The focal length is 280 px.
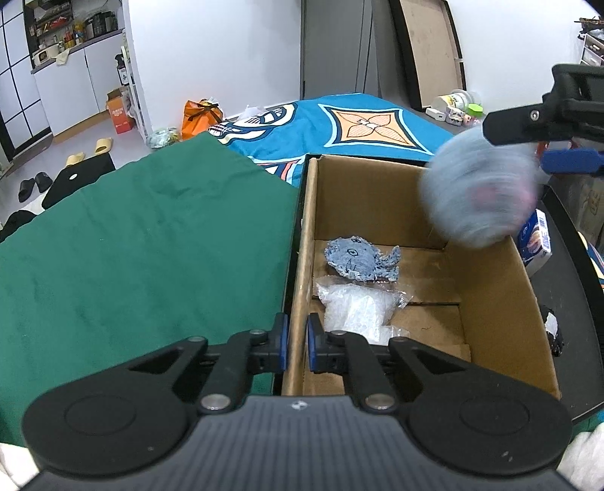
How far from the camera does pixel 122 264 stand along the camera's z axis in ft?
0.914

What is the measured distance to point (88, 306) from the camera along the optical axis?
0.242 meters

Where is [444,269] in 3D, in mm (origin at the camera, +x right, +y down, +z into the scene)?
(149, 17, 257)

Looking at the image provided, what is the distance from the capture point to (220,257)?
11.33 inches

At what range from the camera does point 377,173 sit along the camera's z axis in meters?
0.220

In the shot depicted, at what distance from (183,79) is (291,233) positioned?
4.100 feet

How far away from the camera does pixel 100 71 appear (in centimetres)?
147.1

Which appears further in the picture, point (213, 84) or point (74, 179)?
point (213, 84)

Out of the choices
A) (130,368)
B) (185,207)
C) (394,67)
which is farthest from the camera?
(394,67)

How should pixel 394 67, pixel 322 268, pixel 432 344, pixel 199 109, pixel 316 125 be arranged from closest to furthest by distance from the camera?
pixel 432 344
pixel 322 268
pixel 316 125
pixel 394 67
pixel 199 109

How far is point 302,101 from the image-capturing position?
549mm

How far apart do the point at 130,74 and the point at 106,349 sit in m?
1.477

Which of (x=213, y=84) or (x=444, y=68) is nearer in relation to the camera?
(x=444, y=68)

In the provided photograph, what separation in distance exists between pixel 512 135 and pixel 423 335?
176 mm

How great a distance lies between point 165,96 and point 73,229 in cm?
109.5

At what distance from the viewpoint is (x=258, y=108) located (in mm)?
1297

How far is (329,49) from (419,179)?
1.385 m

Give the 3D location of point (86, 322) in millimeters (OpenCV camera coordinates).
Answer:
(-223, 74, 229)

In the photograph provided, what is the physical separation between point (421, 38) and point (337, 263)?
0.827 meters

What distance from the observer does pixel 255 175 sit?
0.379 metres

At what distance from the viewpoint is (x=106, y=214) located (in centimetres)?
33.6

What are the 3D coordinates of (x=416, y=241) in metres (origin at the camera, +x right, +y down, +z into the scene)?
(0.121, -0.011, 0.269)

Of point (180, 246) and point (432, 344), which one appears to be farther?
point (180, 246)
